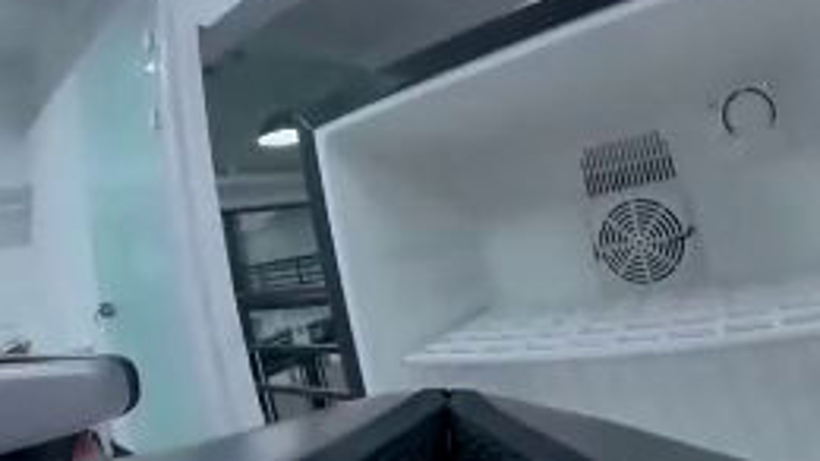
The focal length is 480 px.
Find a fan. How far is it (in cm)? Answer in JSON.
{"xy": [644, 238], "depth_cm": 43.1}
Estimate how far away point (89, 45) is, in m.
1.670
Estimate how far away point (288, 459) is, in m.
0.073
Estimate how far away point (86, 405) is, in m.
0.140
